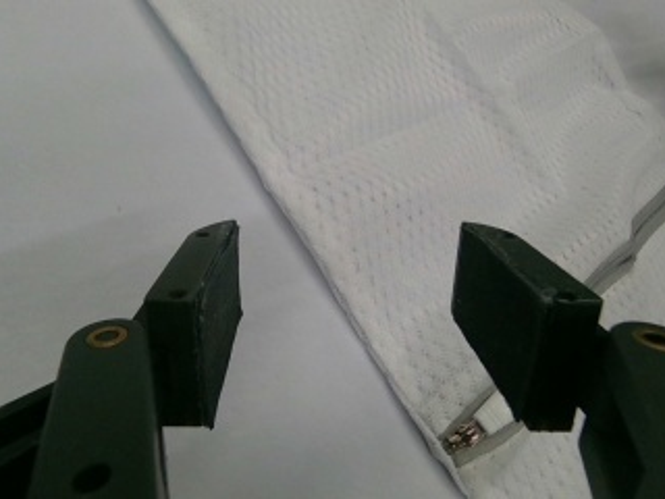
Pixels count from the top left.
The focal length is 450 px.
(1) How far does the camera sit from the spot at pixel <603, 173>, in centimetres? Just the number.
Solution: 26.4
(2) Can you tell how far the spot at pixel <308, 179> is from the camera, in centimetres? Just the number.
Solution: 17.8
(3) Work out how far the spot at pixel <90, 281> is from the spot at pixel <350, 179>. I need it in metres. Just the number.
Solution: 0.104
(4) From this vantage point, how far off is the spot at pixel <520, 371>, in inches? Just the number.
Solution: 3.3
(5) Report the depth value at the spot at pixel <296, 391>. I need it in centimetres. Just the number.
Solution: 14.6
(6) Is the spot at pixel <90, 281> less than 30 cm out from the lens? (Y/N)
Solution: Y
